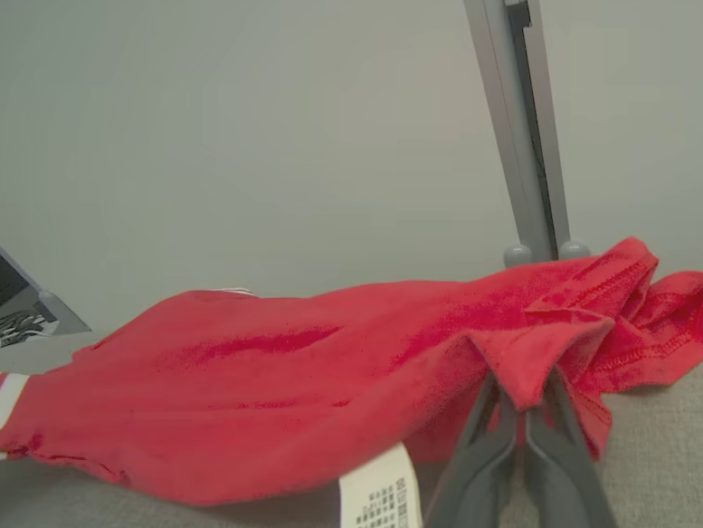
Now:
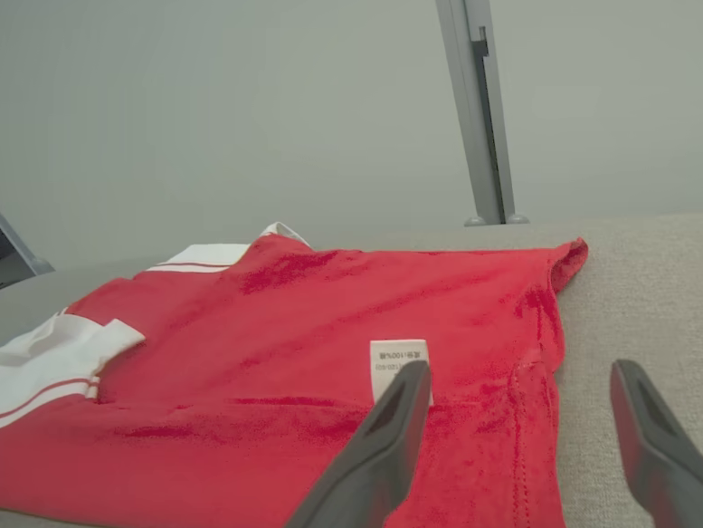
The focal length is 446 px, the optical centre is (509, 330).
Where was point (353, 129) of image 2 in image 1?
[357, 138]
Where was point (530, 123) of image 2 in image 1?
[592, 115]
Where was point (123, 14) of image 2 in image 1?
[74, 18]
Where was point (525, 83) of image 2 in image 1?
[583, 59]
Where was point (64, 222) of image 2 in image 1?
[69, 260]
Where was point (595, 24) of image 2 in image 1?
out of view
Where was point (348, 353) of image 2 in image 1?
out of view
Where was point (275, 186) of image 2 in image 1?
[276, 213]
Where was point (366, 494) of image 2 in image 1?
on the gripper
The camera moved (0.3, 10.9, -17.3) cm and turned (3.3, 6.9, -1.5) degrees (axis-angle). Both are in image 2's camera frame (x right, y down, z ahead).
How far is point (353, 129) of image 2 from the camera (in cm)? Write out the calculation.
Match in image 1: (357, 138)
Lens distortion: small
Corrected for the turn = (357, 138) rotated by (-3.3, -6.9, 1.5) degrees = (304, 155)
Parallax in x = 304 - 353 = -49 px
Pixels from centre = 304 - 509 = -205 px
Depth = (focal length * move right - pixels from centre * move ahead) / parallax = (446 * 0.3 - (-205) * (-17.3)) / (-49) = (133.8 - 3546.5) / (-49) = -3412.7 / (-49) = 69.6 cm
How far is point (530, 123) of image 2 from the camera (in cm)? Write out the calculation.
Match in image 1: (592, 115)
Lens distortion: small
Corrected for the turn = (592, 115) rotated by (-3.3, -6.9, 1.5) degrees = (541, 150)
Parallax in y = 150 - 123 = 27 px
Pixels from centre = 150 - 330 = -180 px
Depth = (focal length * move down - pixels from centre * move ahead) / parallax = (446 * 10.9 - (-180) * (-17.3)) / 27 = (4861.4 - 3114) / 27 = 1747.4 / 27 = 64.7 cm
